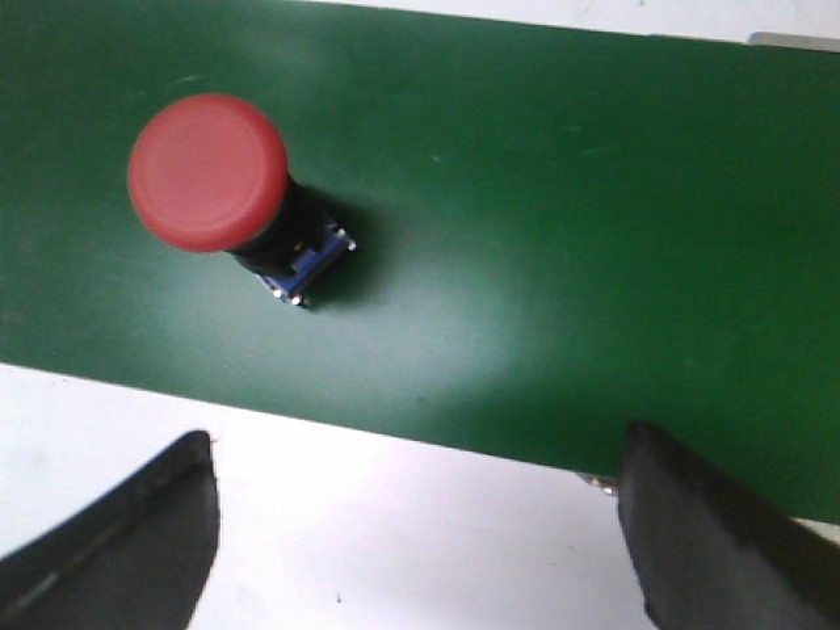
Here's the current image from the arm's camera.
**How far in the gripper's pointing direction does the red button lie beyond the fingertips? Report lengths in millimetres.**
41

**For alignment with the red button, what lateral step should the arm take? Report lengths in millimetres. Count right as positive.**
-47

